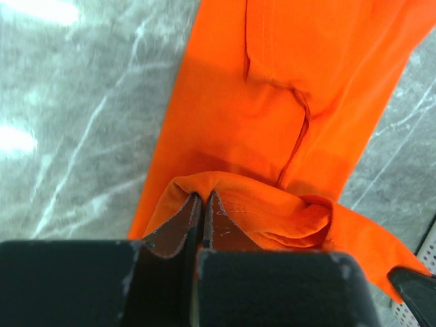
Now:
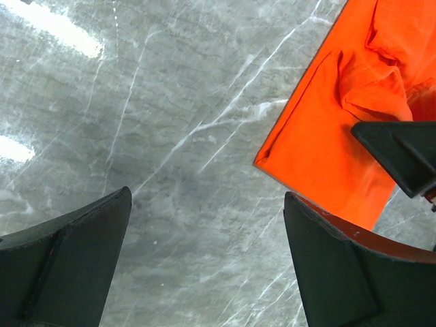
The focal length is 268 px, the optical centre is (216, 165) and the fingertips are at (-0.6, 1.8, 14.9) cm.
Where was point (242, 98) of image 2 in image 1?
[58, 205]
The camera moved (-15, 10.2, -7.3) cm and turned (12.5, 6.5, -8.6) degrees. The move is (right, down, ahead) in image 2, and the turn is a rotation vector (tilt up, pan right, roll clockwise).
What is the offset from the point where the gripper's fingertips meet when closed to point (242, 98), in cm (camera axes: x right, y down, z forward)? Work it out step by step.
Same point in image 1: (58, 205)
Lens distortion: small
Corrected for the turn = (58, 205) rotated by (-12.5, -6.5, 8.6) degrees = (-6, 243)
Shift in x = -6 − 242 = -248 px
Pixels from centre = -6 − 216 = -222 px
Depth = (focal length × move right − pixels from centre × move ahead) ÷ shift = (268 × (-15) − (-222) × (-7.3)) ÷ (-248) = (-4020 − 1620.6) ÷ (-248) = -5640.6 ÷ (-248) = 22.7 cm
Right of the camera = (x − centre x) × depth ÷ focal length = (242 − 216) × 22.7 ÷ 268 = 2.2 cm
Down from the camera = (y − centre y) × depth ÷ focal length = (98 − 165) × 22.7 ÷ 268 = -5.7 cm
Offset = (right, down, depth) − fingertips = (2.2, -5.7, 22.7) − (-0.6, 1.8, 14.9) = (2.8, -7.5, 7.8) cm
Would closing now pinch that exact spot? no
